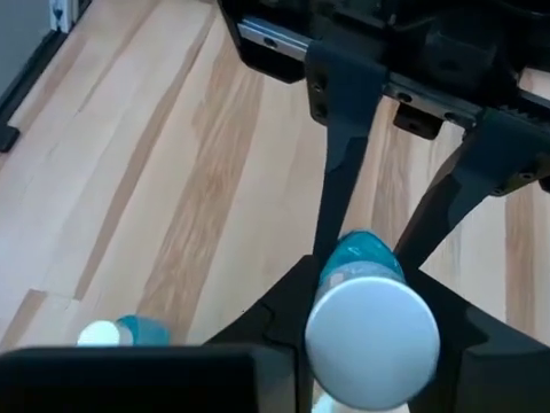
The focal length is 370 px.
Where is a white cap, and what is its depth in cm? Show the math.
Pixel: (371, 334)
Endpoints: (306, 343), (439, 343)
Size in the image = 439 - 306 = 133 px
Physical size ~ 2.3 cm
Distance from the camera = focal length * physical size / size in the image = 370 * 2.3 / 133 = 6.4 cm
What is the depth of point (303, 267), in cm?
9.5
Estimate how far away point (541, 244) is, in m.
0.36
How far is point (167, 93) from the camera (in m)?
0.39
